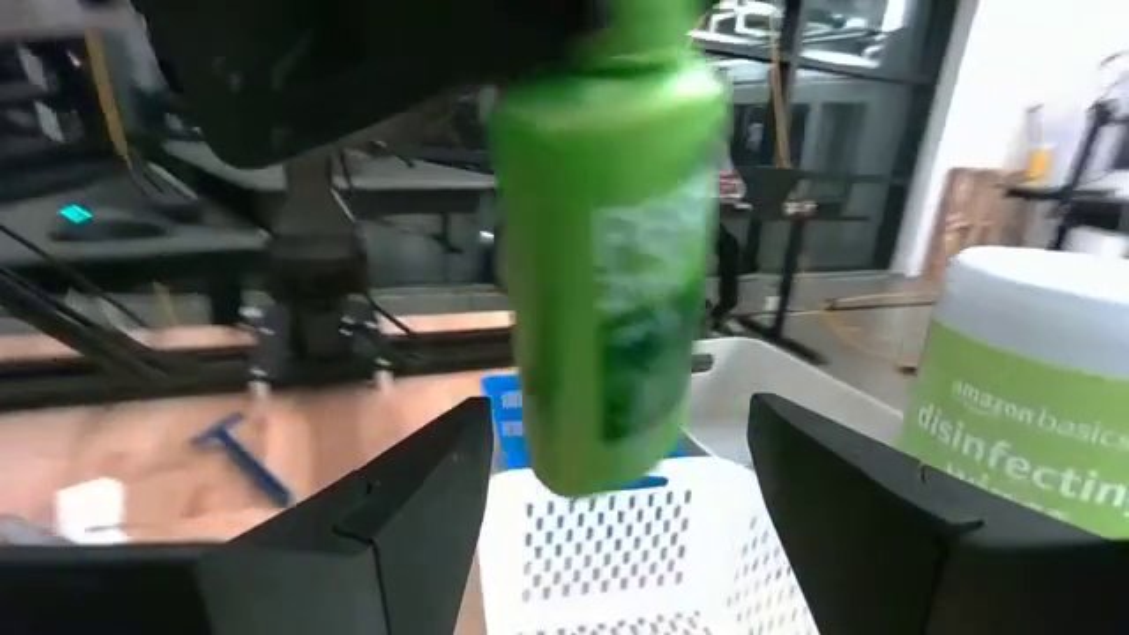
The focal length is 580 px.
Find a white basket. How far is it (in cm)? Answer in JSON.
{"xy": [657, 561], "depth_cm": 32.1}
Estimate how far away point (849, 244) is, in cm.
456.5
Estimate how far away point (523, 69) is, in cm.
8.6
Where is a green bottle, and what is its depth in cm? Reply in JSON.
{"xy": [605, 129], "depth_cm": 7.9}
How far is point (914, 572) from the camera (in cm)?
6.3
